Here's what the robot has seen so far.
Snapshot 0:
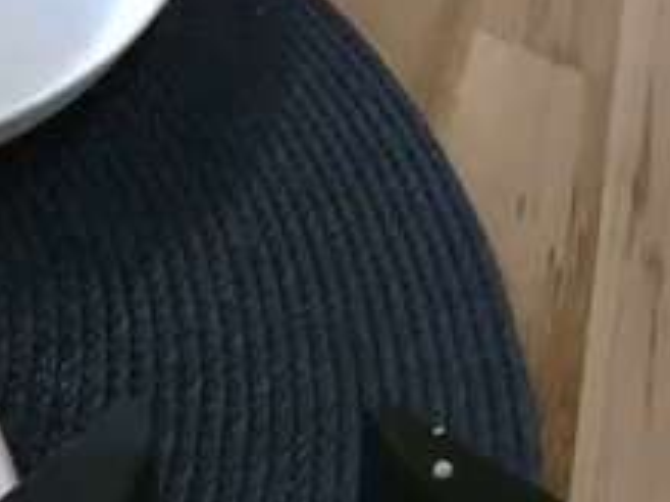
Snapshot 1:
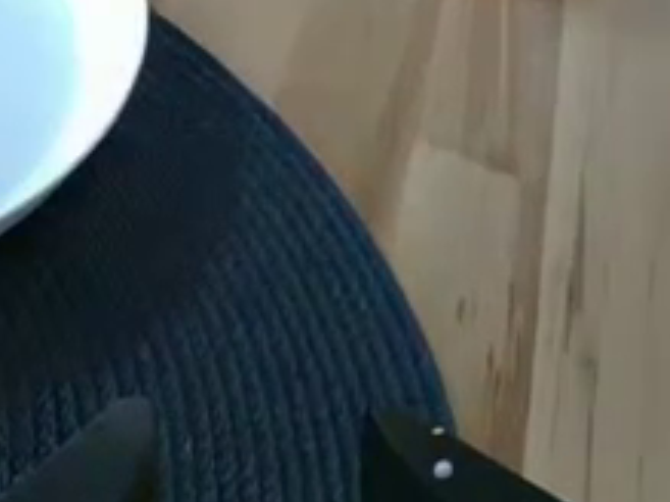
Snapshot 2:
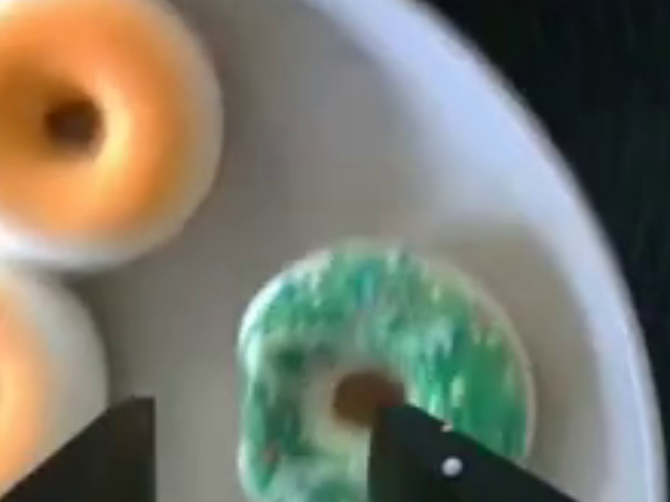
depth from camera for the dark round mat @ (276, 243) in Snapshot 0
23.7cm
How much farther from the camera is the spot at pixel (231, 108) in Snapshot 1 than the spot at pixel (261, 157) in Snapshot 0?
4.1cm
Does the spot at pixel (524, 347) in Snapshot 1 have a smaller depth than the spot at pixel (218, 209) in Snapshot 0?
no
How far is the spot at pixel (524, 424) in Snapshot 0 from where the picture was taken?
23.3cm
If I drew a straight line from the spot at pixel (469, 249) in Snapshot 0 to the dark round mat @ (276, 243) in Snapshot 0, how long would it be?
5.0cm
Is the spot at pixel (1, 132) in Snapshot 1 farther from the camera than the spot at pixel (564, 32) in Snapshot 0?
no
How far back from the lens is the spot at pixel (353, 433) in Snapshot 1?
24.1cm
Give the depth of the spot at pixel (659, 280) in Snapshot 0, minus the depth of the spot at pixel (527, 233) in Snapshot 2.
11.4cm
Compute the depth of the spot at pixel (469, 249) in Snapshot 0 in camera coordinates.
25.4cm
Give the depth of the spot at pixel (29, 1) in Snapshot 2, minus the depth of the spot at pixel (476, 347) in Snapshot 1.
-12.0cm
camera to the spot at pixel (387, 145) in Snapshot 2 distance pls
16.2cm
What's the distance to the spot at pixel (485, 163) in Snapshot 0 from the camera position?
27.3cm
